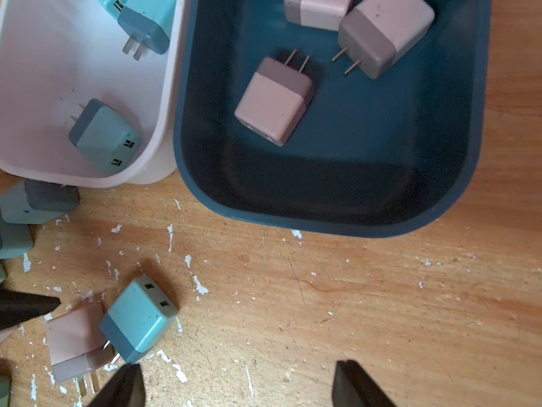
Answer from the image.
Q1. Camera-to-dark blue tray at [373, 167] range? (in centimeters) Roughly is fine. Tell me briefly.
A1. Maybe 22 cm.

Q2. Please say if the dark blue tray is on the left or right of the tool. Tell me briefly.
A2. Right, no doubt.

